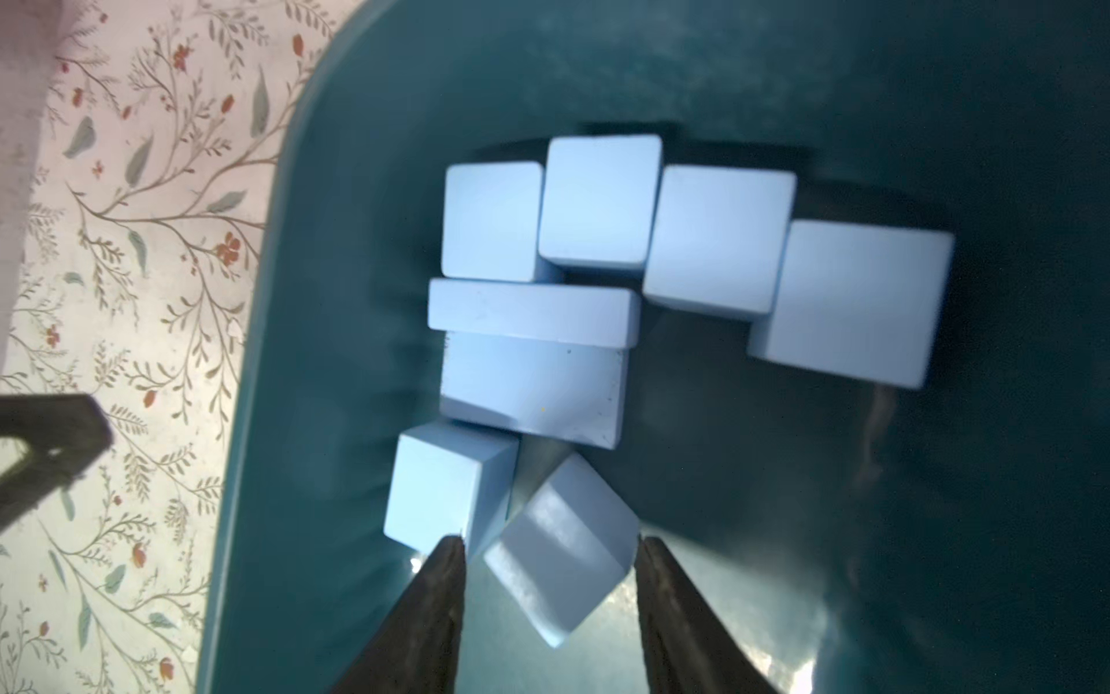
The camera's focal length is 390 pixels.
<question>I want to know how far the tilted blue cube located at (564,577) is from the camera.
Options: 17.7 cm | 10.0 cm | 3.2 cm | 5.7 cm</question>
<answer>10.0 cm</answer>
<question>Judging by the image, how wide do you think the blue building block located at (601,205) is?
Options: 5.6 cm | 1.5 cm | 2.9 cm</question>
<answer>2.9 cm</answer>
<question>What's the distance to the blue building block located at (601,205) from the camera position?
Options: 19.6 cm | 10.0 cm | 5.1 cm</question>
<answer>10.0 cm</answer>
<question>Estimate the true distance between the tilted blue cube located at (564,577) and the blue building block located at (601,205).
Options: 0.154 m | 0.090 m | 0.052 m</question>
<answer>0.090 m</answer>
